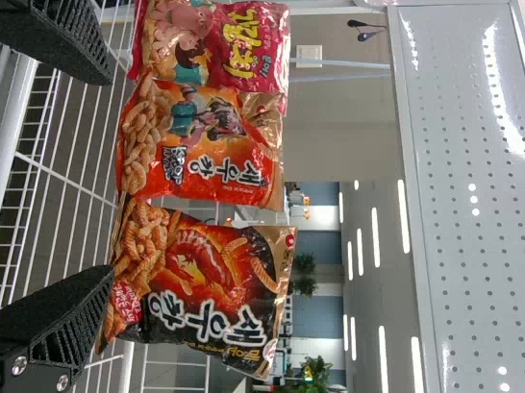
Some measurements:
Q1. Teleop here, how wide is the snack bag seen at <189, 144> so I can set the jaws? Tell me briefly.
A1. Approximately 191 mm.

Q2. Give me the depth of the snack bag seen at <189, 144>. Tell me briefly.
A2. Somewhere near 446 mm.

